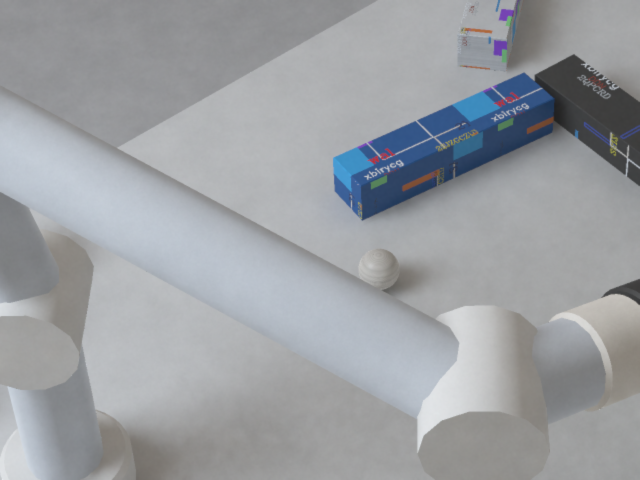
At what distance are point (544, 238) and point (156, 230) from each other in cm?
54.5

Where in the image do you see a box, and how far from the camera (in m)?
[442, 145], 1.553 m

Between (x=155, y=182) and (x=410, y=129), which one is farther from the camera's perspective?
(x=410, y=129)

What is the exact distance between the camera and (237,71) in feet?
9.151

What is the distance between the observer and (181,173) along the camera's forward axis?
5.260 ft

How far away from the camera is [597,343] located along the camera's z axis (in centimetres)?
107.3

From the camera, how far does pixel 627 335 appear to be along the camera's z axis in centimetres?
108.1

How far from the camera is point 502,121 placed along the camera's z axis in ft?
5.156

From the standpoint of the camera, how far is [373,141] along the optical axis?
1.561 metres

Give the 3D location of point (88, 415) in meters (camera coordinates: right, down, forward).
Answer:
(-0.162, 0.123, 1.293)

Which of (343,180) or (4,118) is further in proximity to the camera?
(343,180)

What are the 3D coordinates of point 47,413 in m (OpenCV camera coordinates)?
(-0.187, 0.119, 1.266)

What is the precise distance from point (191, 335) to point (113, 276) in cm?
9.6

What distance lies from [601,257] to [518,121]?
0.151 metres

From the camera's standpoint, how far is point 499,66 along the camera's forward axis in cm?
167.8

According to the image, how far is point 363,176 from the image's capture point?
5.020ft

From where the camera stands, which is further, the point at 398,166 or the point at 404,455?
the point at 398,166

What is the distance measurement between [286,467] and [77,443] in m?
0.163
